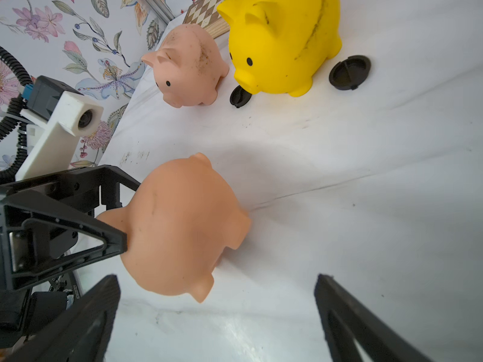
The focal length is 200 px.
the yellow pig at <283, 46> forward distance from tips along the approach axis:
14.4 centimeters
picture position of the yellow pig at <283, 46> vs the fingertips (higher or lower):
higher
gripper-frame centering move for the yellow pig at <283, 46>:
right: 5.8 centimeters and up: 10.1 centimeters
